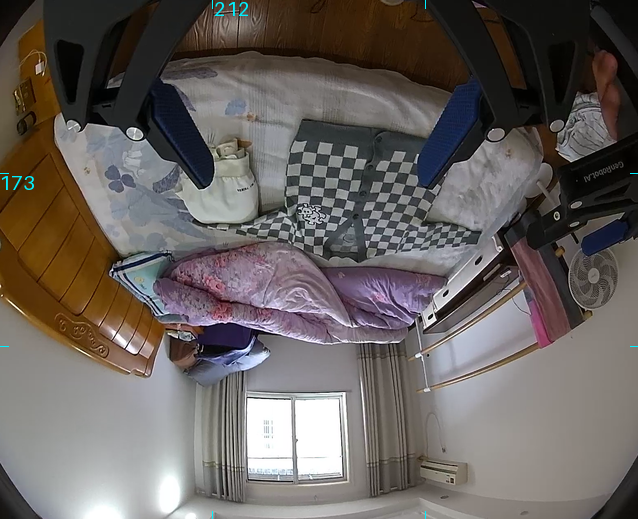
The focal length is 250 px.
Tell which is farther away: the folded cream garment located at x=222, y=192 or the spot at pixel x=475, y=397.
The spot at pixel x=475, y=397, it's more distant.

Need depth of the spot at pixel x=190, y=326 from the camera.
Roughly 6.8 feet.

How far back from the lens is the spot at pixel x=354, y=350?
I'd say 11.5 feet.

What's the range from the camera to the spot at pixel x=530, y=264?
The depth is 4.3 feet.

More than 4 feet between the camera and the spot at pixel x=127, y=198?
No.

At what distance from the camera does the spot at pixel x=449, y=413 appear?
7.8 feet or so.

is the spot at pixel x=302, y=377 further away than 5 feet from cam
Yes.

